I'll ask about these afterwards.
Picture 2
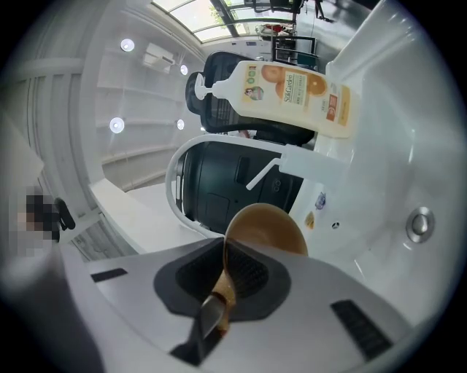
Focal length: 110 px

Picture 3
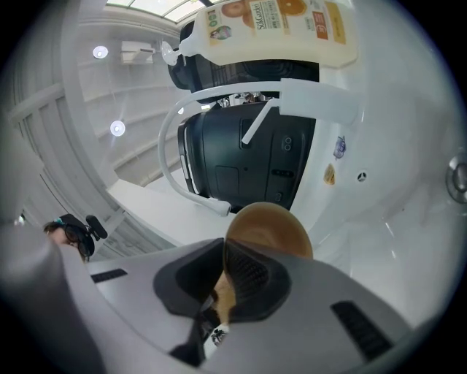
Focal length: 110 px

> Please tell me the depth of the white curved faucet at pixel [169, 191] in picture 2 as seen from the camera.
239mm
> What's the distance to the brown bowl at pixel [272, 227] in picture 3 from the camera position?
138mm
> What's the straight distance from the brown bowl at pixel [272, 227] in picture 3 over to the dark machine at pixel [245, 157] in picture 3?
359mm
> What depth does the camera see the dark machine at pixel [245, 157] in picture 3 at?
452mm
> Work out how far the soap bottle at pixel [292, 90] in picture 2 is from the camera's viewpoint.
120mm
